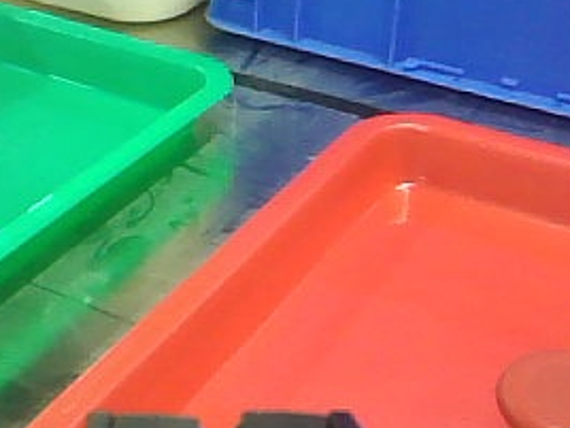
- the surface at <322, 182> camera distance (millimetres): 475
- dist the surface at <403, 22> to the surface at <490, 88> (millimetres): 63
- sensor-to-surface at <515, 179> distance (millimetres): 503
- measured depth of the surface at <490, 88> (millimetres): 604
- lens-to-surface at <309, 307> distance (millimetres): 444
- range the surface at <271, 141> to the surface at <392, 150> (millimetres): 79
- the surface at <322, 182> / the surface at <515, 179> distance (millimetres): 96
- the surface at <271, 141> distance from lens (millimetres): 570
